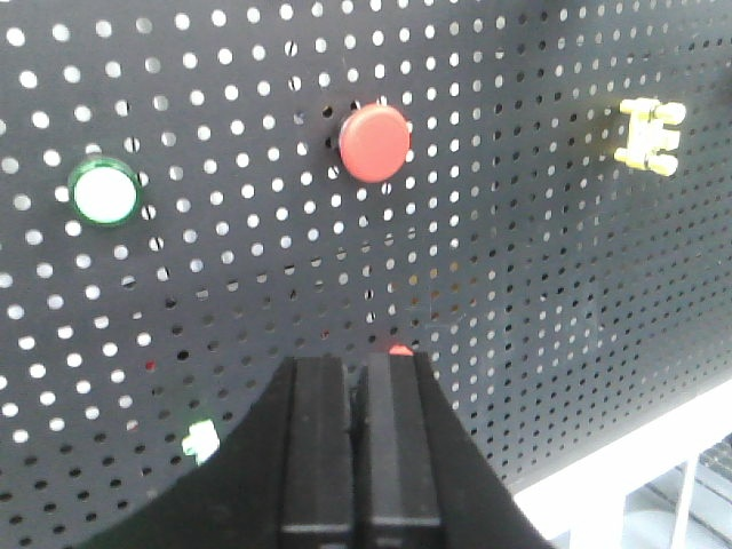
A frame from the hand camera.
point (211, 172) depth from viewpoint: 27.1 cm
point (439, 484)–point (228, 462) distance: 2.9 cm
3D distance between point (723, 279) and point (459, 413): 30.0 cm
